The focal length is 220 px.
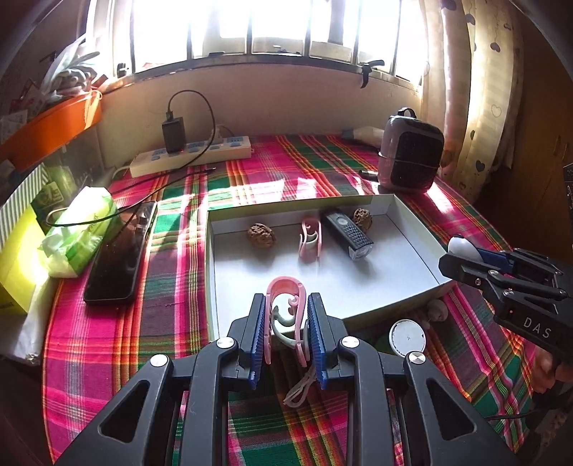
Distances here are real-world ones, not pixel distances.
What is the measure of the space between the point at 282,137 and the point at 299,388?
1.723 feet

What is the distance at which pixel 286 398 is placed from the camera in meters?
0.127

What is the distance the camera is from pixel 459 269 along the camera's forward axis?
0.124m

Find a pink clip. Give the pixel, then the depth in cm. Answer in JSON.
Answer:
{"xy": [285, 286], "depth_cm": 12.2}

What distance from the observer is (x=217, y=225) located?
0.238 m

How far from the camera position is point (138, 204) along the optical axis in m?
0.269

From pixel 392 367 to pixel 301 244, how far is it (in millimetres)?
167

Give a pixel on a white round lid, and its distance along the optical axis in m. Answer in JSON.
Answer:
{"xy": [407, 337], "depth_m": 0.138}

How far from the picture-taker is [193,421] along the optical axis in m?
0.039

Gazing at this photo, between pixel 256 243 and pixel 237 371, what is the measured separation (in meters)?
0.163

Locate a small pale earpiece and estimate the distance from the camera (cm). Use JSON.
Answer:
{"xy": [437, 310], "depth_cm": 16.7}

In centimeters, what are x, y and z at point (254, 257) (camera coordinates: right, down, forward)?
(-3.3, 1.4, 22.5)

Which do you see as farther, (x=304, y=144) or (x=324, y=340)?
(x=304, y=144)

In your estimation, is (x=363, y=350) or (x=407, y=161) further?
(x=407, y=161)

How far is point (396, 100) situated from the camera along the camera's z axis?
50.7cm

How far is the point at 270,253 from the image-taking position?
0.231m

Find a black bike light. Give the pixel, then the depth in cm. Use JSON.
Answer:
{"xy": [347, 235], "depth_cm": 22.5}

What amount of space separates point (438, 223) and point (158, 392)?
1.272ft

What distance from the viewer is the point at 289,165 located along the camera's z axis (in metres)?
0.391

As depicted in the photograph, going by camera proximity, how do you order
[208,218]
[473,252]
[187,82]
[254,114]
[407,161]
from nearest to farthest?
1. [473,252]
2. [208,218]
3. [407,161]
4. [187,82]
5. [254,114]

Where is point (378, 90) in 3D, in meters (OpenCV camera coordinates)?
(0.264, -0.439, 0.479)

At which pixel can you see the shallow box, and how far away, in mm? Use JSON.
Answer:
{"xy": [415, 229], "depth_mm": 241}

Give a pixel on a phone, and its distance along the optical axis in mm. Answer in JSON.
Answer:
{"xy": [123, 254], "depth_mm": 206}
